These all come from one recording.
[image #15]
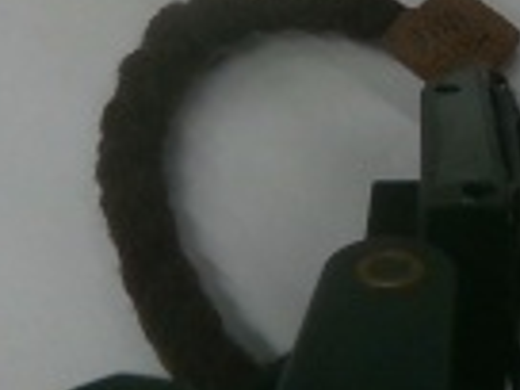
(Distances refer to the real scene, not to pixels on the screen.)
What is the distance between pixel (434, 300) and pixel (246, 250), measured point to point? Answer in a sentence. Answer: I get 2.1 inches.
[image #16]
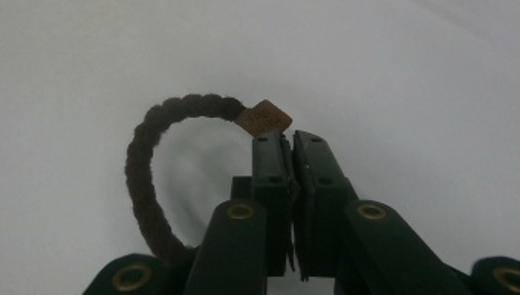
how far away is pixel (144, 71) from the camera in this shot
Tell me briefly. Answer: Looks like 6.5 inches.
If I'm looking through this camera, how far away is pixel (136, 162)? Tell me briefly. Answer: About 3.7 inches from the camera.
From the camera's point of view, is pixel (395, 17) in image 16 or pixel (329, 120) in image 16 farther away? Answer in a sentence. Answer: The more distant is pixel (395, 17) in image 16.
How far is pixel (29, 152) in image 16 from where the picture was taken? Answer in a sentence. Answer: It's 5.7 inches away.
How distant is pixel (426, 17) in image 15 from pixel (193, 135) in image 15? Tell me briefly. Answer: Somewhere around 1.5 inches.
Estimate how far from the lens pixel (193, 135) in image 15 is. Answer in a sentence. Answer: It's roughly 4.9 inches from the lens.
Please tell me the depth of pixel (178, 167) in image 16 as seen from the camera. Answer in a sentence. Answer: That's 5.7 inches.
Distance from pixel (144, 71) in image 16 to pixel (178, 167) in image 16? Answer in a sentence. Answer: They're about 2.2 inches apart.
